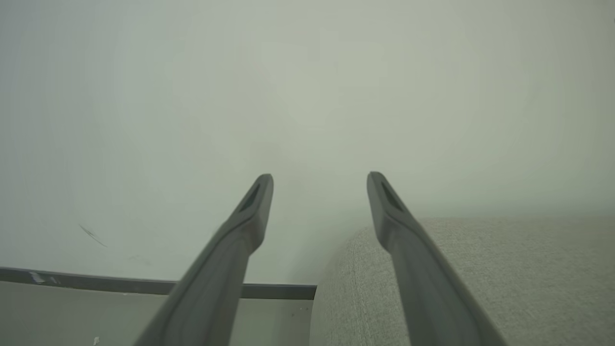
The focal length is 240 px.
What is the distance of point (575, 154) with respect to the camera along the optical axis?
0.348 m

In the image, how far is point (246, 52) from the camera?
0.296m

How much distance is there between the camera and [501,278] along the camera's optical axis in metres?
0.187

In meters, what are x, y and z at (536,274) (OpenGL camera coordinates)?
(0.189, -0.084, -0.189)

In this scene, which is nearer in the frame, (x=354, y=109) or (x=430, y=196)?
(x=354, y=109)

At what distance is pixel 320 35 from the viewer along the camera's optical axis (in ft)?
0.937

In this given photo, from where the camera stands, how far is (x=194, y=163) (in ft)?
1.232

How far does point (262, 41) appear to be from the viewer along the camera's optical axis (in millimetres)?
291

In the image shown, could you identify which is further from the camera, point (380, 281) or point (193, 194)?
point (193, 194)

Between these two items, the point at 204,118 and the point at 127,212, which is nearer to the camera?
the point at 204,118

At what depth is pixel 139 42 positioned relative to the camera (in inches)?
11.50

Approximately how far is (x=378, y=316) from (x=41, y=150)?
21.55 inches

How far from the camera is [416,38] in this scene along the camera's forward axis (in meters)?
0.283

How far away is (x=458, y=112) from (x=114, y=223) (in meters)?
0.612

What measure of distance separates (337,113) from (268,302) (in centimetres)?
44.2

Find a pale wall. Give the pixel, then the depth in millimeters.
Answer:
(307, 72), 306 millimeters

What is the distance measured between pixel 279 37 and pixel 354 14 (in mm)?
93

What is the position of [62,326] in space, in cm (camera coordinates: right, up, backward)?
(-50.5, -31.7, -45.5)
